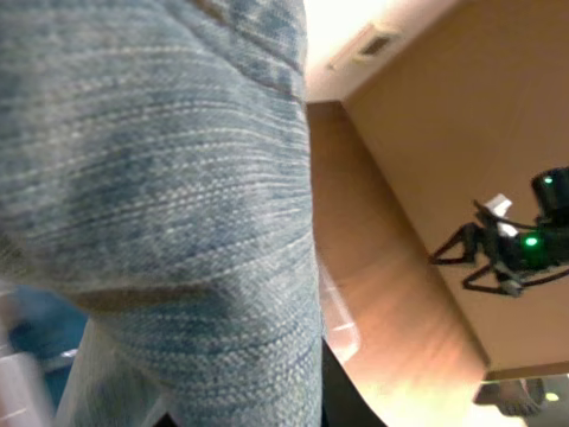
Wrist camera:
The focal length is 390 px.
Which is closer: the point at (x=387, y=279), the point at (x=49, y=304)? Reply in plain English. Closer: the point at (x=49, y=304)
Compute the norm of the vector from the point at (x=49, y=304) to the point at (x=387, y=279). Reply in plain English. My estimate is 26.6 inches.
In this image, is the point at (x=347, y=202) over 20 inches away from the camera? yep
The point at (x=449, y=38) is how far from the point at (x=429, y=375)? Reply in plain English. 29.9 inches or so.
Find the real distance, not the image one, between the point at (x=347, y=202) and the point at (x=427, y=131). Reply in plain English. Close to 11.3 inches.
What's the depth of the point at (x=449, y=38) in this frame? Reply in plain English. Roughly 35.4 inches.
